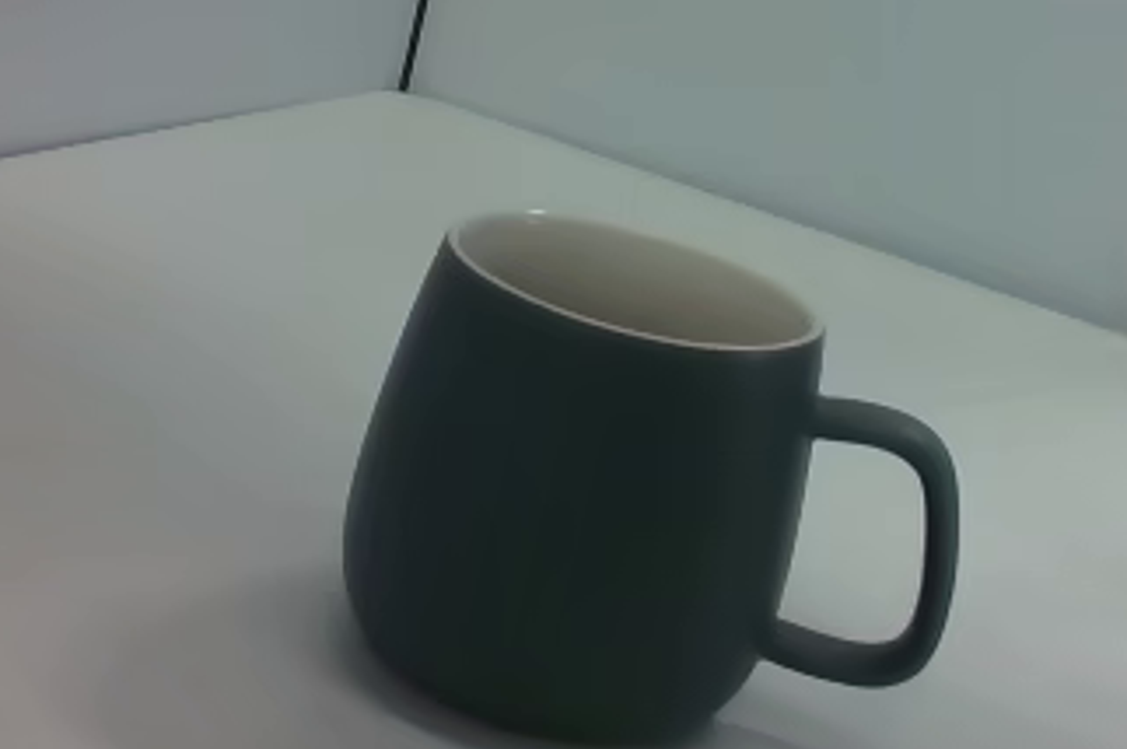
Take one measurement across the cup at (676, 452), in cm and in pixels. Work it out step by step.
Actual size ≈ 10.9 cm
Endpoints: (597, 743), (728, 263)
Apparent size = sqrt((728 - 597)^2 + (743 - 263)^2) = 498 px
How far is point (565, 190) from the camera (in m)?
0.88
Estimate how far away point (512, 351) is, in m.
0.42
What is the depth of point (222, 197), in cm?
74.1
